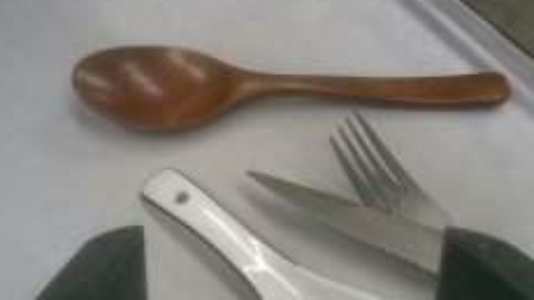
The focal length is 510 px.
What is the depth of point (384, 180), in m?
0.20
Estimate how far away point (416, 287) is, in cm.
18.8
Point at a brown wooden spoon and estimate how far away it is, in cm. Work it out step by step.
Position in the image: (159, 89)
Opposite edges: (75, 89), (509, 89)
Apparent size = 509 - 75 = 434 px
True size ≈ 18.1 cm
Depth = focal length × true size / apparent size = 510 × 18.1 / 434 = 21.3 cm
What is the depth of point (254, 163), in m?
0.21
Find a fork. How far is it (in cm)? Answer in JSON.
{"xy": [391, 194], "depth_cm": 20.0}
